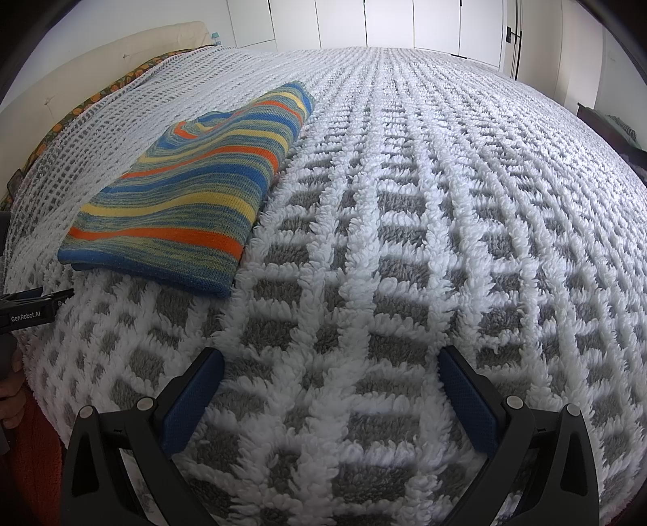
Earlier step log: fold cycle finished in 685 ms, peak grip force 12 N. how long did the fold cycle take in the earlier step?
The fold cycle took 685 ms.
Tell me the distance from the viewpoint to the point at (338, 312). A rough figure will do.
12 centimeters.
So which is further, the point at (426, 438) or the blanket located at (404, 202)?
the blanket located at (404, 202)
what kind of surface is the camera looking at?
A bed
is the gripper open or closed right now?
Wide open
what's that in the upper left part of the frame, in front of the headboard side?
It's a folded striped cloth in blue, yellow and orange.
